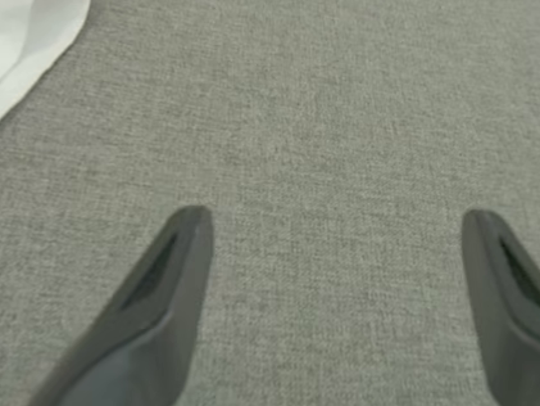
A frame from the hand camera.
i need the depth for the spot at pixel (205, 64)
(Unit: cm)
About 21.1 centimeters.

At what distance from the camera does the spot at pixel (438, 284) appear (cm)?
About 17.2 centimeters.

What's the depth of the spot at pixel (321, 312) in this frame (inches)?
About 6.3 inches.

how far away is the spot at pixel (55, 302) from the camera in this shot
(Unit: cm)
About 14.8 centimeters.

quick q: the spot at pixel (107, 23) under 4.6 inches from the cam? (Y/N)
N.

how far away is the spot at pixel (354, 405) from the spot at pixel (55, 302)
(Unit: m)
About 0.073 meters.

